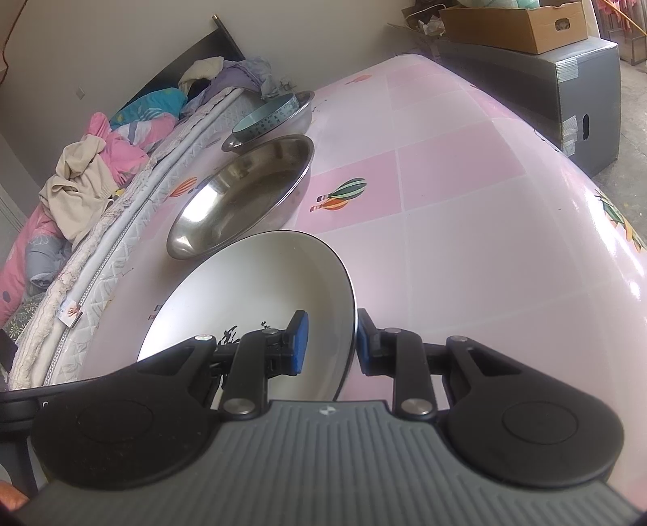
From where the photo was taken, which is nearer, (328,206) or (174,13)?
(328,206)

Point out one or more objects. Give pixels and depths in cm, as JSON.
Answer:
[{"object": "mattress", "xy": [121, 227], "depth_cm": 71.3}]

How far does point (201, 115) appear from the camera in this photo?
45.85 inches

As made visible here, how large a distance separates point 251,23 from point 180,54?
558mm

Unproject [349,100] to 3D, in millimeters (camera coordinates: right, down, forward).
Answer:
(37, -245, 467)

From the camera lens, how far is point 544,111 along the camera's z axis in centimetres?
56.1

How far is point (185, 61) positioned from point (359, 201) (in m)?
2.087

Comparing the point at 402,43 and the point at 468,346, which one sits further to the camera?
the point at 402,43

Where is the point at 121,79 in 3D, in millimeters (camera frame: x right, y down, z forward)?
(-1630, -1316, 1688)

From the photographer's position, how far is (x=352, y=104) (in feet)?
1.450

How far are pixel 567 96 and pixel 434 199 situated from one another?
63.7cm

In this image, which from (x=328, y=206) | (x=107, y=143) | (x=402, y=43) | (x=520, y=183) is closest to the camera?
(x=520, y=183)

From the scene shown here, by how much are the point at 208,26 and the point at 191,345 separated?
217.6cm

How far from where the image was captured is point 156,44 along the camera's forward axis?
153.8cm

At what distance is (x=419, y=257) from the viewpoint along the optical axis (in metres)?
0.188

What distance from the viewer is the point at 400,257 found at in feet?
0.644

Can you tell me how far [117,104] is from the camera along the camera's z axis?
1.848 metres

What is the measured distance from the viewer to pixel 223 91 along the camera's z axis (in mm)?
1382
